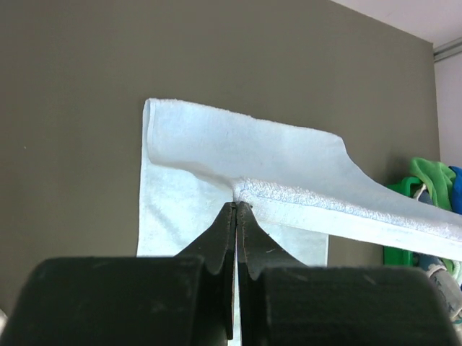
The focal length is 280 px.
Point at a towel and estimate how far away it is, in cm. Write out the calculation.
Location: (308, 158)
Edge pixels: (300, 255), (303, 128)
Size in the image = sqrt((303 - 300)**2 + (255 - 128)**2) = 127 px
Actual size ~ 21.7 cm
Depth = focal length * actual size / size in the image = 280 * 21.7 / 127 = 47.8 cm
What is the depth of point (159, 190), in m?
0.377
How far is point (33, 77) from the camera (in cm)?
32.5
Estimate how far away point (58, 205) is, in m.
0.327
